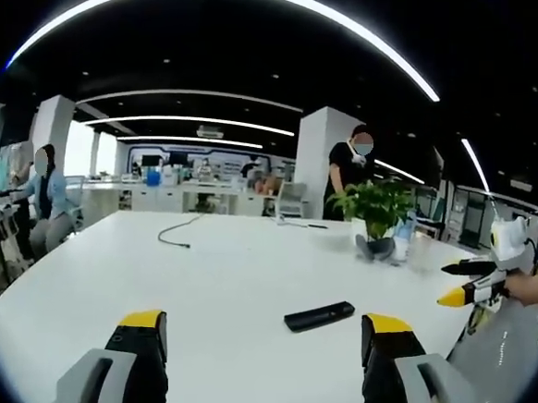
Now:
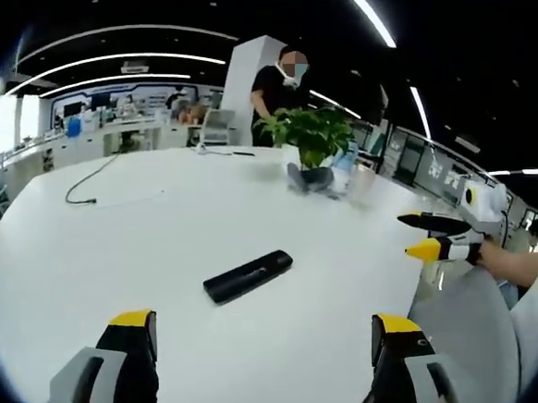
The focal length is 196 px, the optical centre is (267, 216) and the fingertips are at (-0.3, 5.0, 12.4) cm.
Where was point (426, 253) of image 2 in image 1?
[454, 301]
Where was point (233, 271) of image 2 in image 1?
[309, 311]
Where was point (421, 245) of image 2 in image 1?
[450, 294]
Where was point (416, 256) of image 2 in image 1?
[447, 305]
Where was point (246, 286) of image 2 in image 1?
[317, 323]
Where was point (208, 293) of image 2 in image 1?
[287, 324]
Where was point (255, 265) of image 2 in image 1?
[326, 310]
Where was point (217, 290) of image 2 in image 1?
[295, 323]
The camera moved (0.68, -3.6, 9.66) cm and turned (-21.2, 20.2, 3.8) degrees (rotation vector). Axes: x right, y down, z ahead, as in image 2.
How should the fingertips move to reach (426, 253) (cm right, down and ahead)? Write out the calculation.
In image 1: (454, 301)
Lens distortion: too large to triangulate
Estimated depth: about 18.2 cm
Right of the camera: about 19.9 cm
Down from the camera: about 4.6 cm
From the fingertips = (right, down, depth) - fingertips = (19.9, 4.6, 18.2) - (-0.3, 5.0, 12.4) = (20.2, -0.4, 5.8) cm
If I closed now, would that point be between the fingertips? no
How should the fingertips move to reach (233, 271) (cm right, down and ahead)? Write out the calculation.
In image 1: (309, 311)
Lens distortion: too large to triangulate
Estimated depth: about 27.6 cm
Right of the camera: about -5.0 cm
Down from the camera: about 8.0 cm
From the fingertips = (right, down, depth) - fingertips = (-5.0, 8.0, 27.6) - (-0.3, 5.0, 12.4) = (-4.7, 3.0, 15.2) cm
If I closed now, would that point be between the fingertips? no
